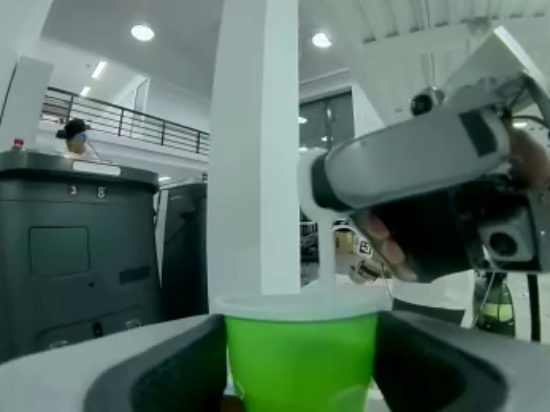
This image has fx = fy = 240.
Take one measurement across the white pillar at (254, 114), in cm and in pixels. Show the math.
Physical size ≈ 28.9 cm
Opposite edges: (211, 114), (297, 114)
Size in pixels = 297 - 211 = 86 px
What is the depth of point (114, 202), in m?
0.579
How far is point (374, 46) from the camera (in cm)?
205.4
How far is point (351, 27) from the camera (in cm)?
172.5
